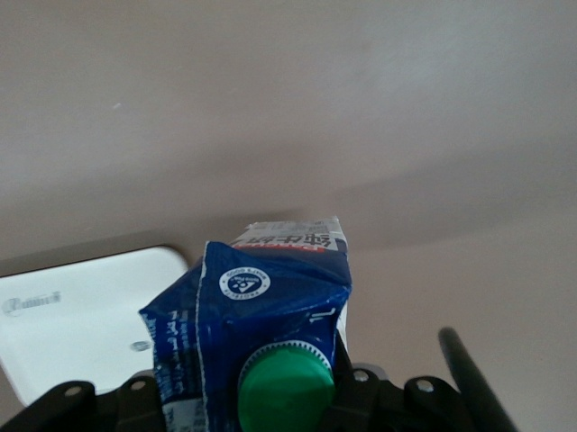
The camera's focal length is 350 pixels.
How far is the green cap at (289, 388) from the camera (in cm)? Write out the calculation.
Physical size ≈ 3.0 cm
Edge pixels: (238, 388), (334, 388)
Size in pixels = 334 - 238 = 96 px
Distance = focal length × physical size / size in pixels = 350 × 3.0 / 96 = 10.9 cm
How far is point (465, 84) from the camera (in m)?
0.367
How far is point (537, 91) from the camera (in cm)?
36.5
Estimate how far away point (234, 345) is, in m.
0.115
